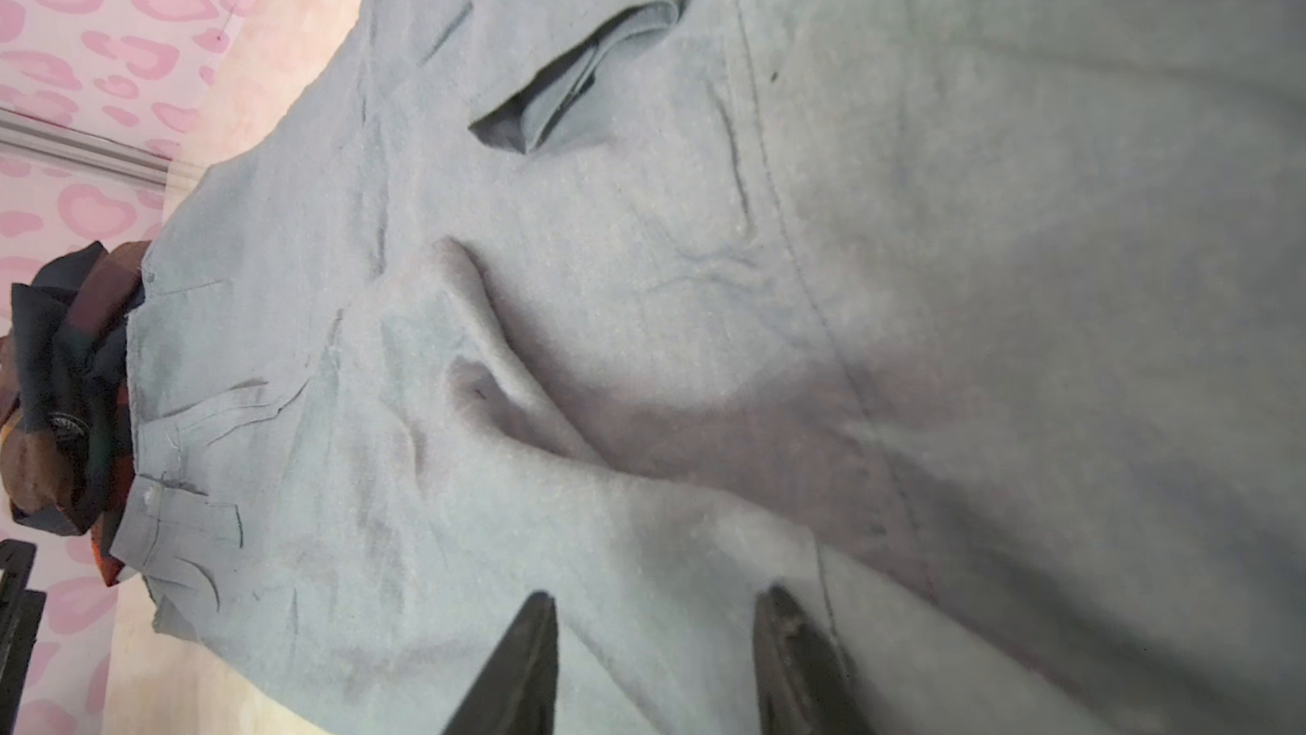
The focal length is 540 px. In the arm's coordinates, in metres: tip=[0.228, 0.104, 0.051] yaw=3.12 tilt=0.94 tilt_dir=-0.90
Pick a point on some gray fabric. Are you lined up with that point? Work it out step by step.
Gray fabric: pixel (921, 302)
Going straight down, the gripper lands at: (700, 600)
Offset right in the image ≈ 0.043 m
Offset up in the image ≈ 0.052 m
Image right, in the arm's axes = (cos(yaw), sin(yaw)) = (cos(3.12), sin(3.12)) = (-1.000, 0.022)
Image up, in the arm's axes = (-sin(yaw), cos(yaw)) = (-0.022, -1.000)
Move = offset right × image right + offset up × image up = 0.043 × (-1.000, 0.022) + 0.052 × (-0.022, -1.000) = (-0.044, -0.051) m
New position = tip + move = (0.228, 0.104) + (-0.044, -0.051) = (0.184, 0.053) m
Distance to move = √((-0.044)² + (-0.051)²) = 0.067 m
Lined up (within 0.02 m)? 0.067 ≥ 0.02, so no
